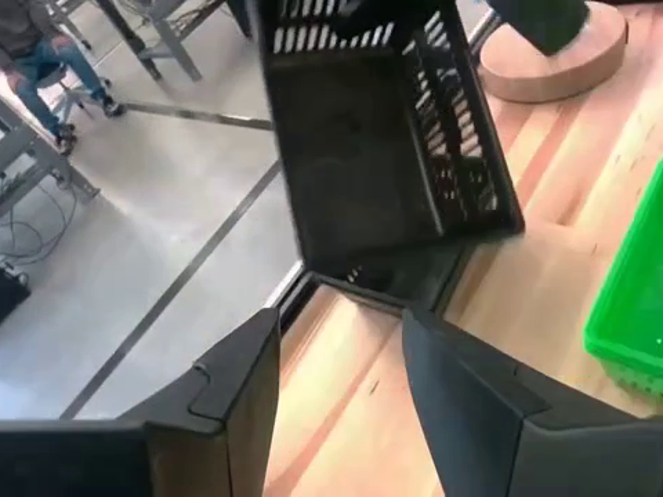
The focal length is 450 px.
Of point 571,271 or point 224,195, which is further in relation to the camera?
point 224,195

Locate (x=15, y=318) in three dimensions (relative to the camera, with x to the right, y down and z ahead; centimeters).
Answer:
(-172.8, 38.2, 232.8)

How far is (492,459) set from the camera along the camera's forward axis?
0.223 ft

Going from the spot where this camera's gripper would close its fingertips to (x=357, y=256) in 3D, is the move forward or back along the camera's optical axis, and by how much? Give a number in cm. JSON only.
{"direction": "forward", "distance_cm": 13.2}

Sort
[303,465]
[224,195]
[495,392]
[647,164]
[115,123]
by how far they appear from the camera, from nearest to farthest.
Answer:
1. [495,392]
2. [303,465]
3. [647,164]
4. [224,195]
5. [115,123]

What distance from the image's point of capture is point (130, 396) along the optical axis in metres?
1.68

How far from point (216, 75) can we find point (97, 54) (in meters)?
1.92

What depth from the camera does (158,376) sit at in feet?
5.57

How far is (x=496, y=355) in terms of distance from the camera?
81mm

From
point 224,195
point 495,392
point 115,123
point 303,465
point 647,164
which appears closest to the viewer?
point 495,392

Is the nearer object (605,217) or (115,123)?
(605,217)

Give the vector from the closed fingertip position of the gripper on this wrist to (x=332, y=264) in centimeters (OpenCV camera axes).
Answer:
(-0.4, -1.2, 12.5)

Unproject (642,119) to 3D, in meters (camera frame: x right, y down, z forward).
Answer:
(0.284, -0.118, 0.422)

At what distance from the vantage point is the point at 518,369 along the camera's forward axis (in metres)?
0.07

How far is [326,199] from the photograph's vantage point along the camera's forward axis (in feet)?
0.82

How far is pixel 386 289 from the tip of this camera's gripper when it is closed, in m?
0.26

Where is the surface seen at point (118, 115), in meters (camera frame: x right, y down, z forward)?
(-1.756, -1.096, 3.573)

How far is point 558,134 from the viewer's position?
45.3 centimetres

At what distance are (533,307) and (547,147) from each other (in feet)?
0.59

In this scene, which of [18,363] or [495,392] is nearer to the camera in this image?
[495,392]

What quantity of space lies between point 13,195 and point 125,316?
4.772 ft

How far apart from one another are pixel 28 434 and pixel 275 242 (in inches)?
75.01

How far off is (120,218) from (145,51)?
1891 millimetres

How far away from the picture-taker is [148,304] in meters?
1.99

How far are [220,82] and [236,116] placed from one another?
2.000ft

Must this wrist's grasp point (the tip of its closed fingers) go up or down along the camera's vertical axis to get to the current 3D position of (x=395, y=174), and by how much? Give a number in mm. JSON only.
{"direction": "up", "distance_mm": 64}

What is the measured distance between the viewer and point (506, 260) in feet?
1.28
